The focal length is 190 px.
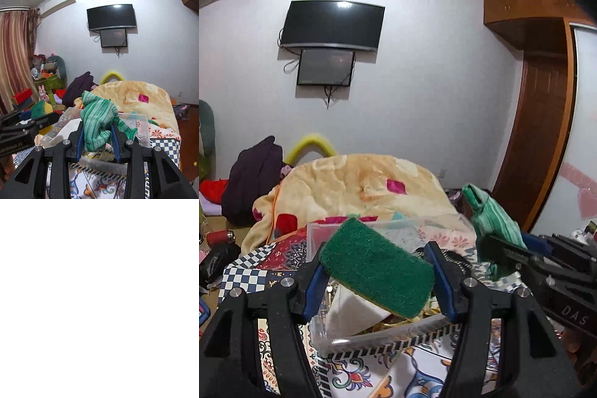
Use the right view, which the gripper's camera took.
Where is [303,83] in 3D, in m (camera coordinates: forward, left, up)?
(1.022, 0.643, 0.819)

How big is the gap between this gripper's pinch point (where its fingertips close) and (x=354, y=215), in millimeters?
485

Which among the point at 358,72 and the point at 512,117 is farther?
the point at 512,117

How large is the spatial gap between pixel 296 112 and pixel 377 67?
72.1 cm

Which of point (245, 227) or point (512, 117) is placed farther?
point (512, 117)

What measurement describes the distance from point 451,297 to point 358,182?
0.694 m

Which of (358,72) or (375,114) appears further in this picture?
(375,114)

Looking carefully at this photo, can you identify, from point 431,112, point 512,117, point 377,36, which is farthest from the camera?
point 512,117

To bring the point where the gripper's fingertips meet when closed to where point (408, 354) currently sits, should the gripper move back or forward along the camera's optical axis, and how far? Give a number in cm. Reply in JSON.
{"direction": "forward", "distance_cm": 4.1}

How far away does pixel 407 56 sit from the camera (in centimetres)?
122.5

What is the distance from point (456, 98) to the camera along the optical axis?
5.147 ft

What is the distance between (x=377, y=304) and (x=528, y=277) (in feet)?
0.320

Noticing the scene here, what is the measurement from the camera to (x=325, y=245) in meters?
0.093

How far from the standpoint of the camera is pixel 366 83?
1.250 metres

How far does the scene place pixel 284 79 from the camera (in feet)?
3.270

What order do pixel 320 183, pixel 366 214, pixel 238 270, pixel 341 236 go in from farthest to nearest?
1. pixel 320 183
2. pixel 366 214
3. pixel 238 270
4. pixel 341 236

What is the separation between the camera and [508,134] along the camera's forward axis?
77.82 inches

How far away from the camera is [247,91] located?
0.902 metres

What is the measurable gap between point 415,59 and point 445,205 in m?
1.274

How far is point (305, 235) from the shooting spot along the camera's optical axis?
1.298ft

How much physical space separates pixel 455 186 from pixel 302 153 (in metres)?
1.657

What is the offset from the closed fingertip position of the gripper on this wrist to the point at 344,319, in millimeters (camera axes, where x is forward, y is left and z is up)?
(17, 36, -82)

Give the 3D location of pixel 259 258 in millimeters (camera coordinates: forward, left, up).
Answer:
(296, 281, -125)

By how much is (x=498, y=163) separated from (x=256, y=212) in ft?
8.239

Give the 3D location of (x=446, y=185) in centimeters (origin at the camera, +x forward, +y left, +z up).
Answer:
(207.9, -54.6, 15.6)

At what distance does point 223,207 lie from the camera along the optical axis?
50.5 centimetres

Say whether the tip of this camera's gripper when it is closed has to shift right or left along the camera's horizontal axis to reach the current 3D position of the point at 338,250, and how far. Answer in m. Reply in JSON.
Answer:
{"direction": "left", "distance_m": 0.018}
